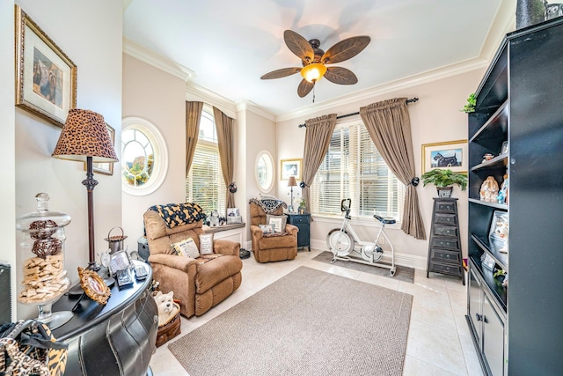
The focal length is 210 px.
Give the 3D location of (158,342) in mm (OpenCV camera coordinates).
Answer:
(-1052, 1320, 1776)

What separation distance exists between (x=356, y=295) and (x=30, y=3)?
3.46m

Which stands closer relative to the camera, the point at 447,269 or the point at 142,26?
the point at 142,26

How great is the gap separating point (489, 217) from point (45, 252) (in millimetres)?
3083

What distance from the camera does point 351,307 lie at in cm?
236

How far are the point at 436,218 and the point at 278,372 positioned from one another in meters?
2.89

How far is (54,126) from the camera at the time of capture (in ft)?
3.61

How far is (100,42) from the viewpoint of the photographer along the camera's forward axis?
149 cm

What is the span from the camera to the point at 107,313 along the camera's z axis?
886 millimetres

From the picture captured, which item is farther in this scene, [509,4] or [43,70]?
[509,4]

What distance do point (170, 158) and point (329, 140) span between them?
2.99m

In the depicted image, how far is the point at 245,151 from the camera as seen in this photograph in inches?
172

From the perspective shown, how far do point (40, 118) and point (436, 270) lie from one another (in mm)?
4258

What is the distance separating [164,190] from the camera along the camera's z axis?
10.1 feet

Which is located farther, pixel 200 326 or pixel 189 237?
pixel 189 237

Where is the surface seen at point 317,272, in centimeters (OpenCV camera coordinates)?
(57, 135, 331)

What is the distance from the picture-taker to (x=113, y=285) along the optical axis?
1130mm

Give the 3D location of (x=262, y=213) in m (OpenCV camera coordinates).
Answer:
(-0.40, 0.54, 4.37)

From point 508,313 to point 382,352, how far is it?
1048 mm

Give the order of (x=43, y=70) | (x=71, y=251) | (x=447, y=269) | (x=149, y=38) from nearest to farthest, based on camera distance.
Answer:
(x=43, y=70) < (x=71, y=251) < (x=149, y=38) < (x=447, y=269)

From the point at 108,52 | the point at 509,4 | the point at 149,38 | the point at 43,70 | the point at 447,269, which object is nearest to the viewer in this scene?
the point at 43,70

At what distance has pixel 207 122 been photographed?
400 cm

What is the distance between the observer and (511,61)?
40.6 inches
